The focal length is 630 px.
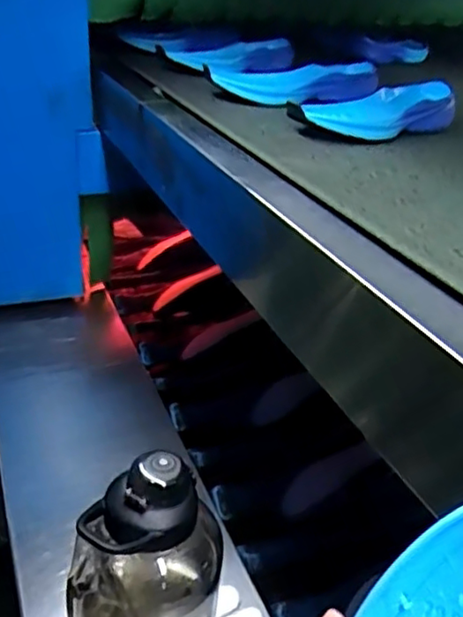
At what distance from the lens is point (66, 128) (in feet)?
3.139

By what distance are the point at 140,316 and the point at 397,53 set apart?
666 millimetres

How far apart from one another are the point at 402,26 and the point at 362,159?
2.479 feet

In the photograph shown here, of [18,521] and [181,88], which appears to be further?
[181,88]

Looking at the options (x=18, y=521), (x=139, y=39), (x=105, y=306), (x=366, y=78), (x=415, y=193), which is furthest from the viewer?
(x=105, y=306)

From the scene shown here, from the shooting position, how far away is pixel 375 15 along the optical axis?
47.42 inches

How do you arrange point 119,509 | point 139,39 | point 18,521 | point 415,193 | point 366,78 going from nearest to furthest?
point 119,509 → point 415,193 → point 18,521 → point 366,78 → point 139,39

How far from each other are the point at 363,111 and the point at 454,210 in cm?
23.9

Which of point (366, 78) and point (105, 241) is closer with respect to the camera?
point (366, 78)

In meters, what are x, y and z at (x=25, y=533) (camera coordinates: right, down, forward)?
(-0.227, 0.248, 0.680)

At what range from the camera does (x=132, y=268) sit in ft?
4.120

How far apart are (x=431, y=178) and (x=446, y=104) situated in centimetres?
19.9

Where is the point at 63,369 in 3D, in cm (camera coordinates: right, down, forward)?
(-24.8, 9.1, 92.4)

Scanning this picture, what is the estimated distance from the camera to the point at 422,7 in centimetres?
121.4

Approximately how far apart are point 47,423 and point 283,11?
31.69 inches

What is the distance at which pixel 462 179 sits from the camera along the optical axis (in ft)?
1.999

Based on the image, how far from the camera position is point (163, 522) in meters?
0.484

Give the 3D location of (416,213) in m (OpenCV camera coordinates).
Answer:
(0.149, -0.076, 0.515)

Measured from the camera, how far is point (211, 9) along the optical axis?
3.408 ft

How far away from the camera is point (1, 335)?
0.971 meters

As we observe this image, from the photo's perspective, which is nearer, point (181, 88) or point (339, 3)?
point (181, 88)

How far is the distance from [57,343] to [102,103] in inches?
14.25

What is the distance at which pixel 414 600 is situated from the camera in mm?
195
